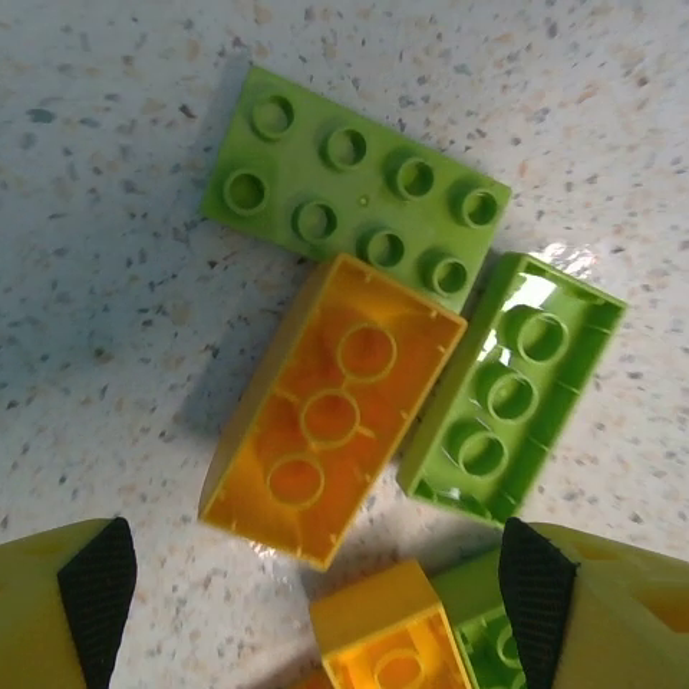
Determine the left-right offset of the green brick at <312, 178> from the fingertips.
left by 0.2 centimeters

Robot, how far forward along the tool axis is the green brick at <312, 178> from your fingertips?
5.3 centimeters

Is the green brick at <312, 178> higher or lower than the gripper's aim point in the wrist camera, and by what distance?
up by 5.0 centimeters

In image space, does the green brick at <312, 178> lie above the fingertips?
yes

